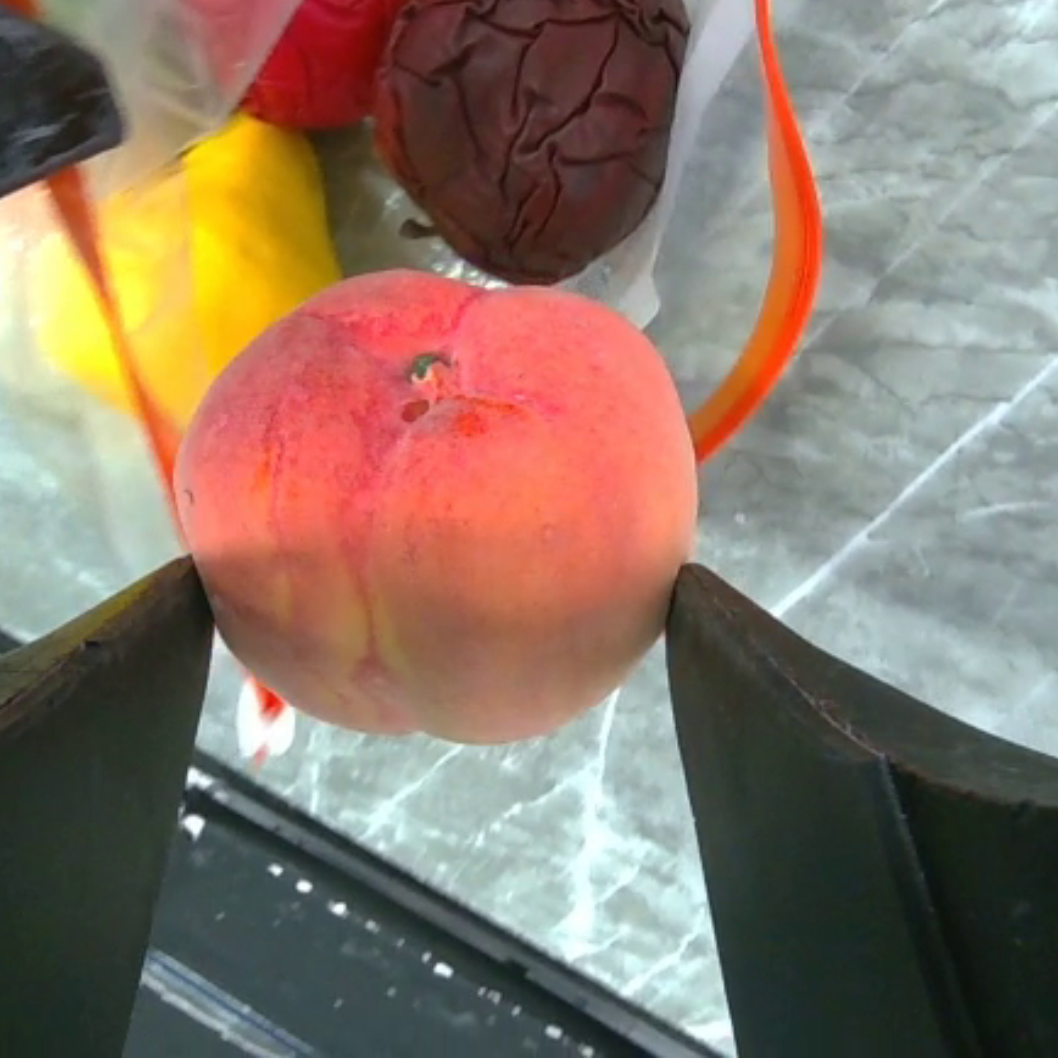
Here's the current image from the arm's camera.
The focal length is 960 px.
Question: How wide is the peach at pixel column 440, row 510 from the gripper's point of view?
a) 0.046 m
b) 0.073 m
c) 0.018 m
d) 0.029 m
Answer: b)

Question: What distance separates the peach at pixel column 440, row 510 from the camera?
a) 0.250 m
b) 0.512 m
c) 0.122 m
Answer: c)

